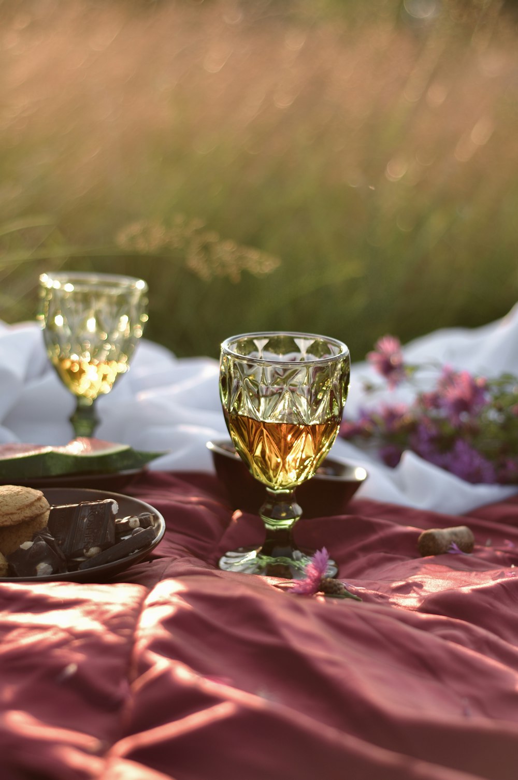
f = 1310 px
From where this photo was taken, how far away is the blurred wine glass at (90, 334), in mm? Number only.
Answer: 1074
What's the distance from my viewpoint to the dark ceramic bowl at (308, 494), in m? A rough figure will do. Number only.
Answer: 0.99
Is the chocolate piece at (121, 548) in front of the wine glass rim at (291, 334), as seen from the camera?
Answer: Yes
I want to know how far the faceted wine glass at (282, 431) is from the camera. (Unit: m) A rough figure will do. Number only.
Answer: 0.87
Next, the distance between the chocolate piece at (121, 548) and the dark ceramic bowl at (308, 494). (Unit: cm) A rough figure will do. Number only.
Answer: 22
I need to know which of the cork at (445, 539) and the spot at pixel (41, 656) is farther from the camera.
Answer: cork at (445, 539)
